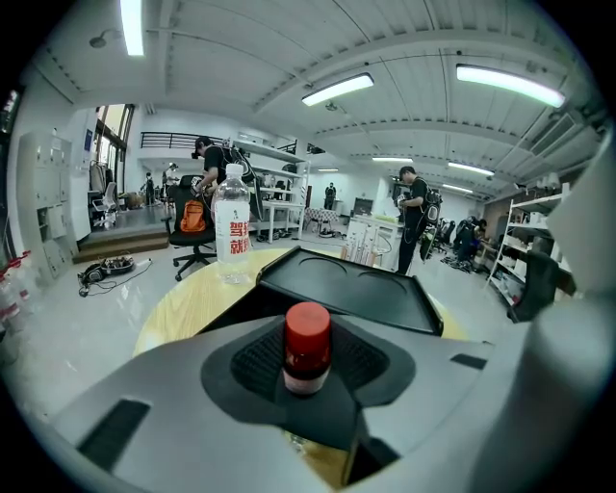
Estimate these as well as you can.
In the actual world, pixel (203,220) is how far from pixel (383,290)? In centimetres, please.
193.0 cm

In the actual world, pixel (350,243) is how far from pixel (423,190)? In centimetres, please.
170.2 cm

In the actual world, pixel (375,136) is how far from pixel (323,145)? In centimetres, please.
159.9 cm

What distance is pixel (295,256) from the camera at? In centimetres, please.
26.7 cm

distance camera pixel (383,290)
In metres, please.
0.205 m

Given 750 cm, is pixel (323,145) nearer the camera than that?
Yep

